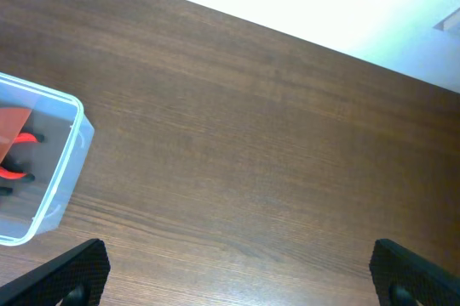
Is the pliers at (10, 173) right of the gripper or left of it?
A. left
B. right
A. left

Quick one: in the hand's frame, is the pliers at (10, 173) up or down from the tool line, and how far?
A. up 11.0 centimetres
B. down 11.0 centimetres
B. down 11.0 centimetres

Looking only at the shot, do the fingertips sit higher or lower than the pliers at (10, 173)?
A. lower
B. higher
A. lower

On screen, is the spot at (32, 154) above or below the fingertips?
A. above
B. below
A. above

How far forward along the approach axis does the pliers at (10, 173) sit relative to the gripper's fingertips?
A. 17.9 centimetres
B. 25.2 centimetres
B. 25.2 centimetres

